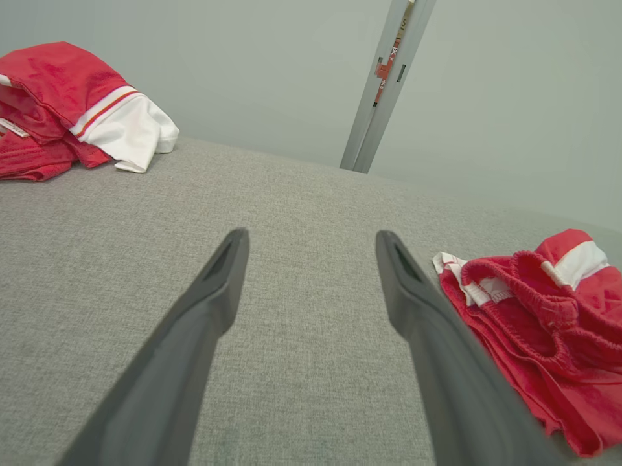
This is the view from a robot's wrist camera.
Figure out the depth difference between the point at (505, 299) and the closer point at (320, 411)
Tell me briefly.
Estimated 0.065 m.
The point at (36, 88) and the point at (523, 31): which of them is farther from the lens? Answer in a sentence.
The point at (523, 31) lies farther out.
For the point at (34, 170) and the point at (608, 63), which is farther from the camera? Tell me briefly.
The point at (608, 63).
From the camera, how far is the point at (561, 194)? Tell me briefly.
0.885 m or so.
